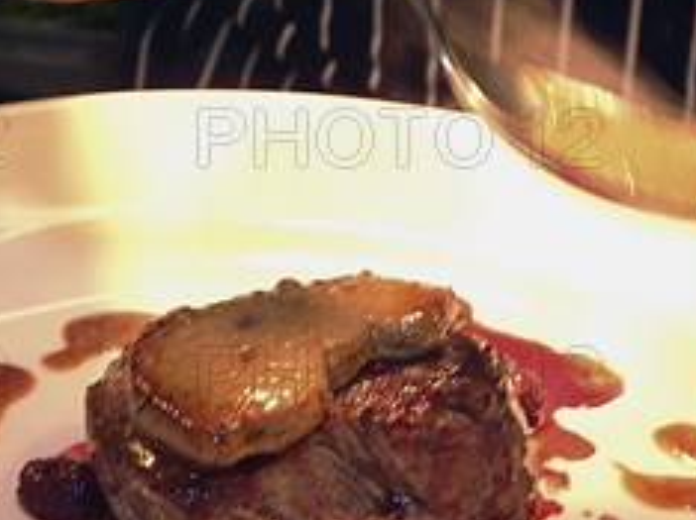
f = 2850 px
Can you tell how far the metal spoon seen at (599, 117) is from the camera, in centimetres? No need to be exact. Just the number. 54
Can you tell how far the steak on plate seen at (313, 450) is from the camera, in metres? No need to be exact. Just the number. 0.51
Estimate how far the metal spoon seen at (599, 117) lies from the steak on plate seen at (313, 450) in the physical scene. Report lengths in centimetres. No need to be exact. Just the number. 9
